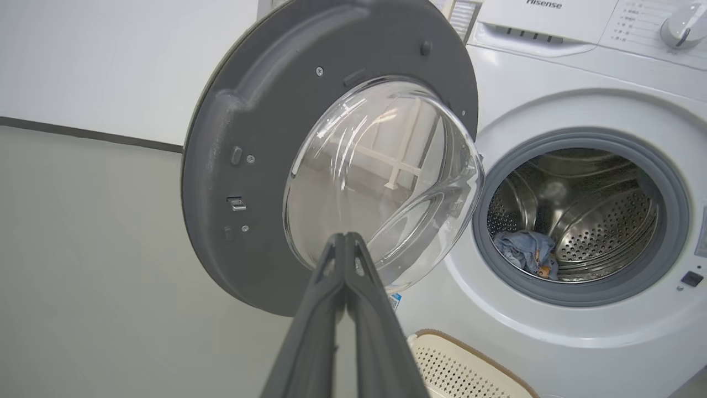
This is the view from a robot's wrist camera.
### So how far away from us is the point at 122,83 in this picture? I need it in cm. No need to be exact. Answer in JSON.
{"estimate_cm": 120}

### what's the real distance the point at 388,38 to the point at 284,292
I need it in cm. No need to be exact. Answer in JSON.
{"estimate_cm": 28}

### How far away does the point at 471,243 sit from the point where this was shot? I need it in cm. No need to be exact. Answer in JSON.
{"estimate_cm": 56}

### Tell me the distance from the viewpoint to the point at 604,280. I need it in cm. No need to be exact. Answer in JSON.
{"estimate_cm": 45}

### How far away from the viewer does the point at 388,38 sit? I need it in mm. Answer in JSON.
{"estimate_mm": 249}

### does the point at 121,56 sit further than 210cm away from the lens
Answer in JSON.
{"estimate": false}

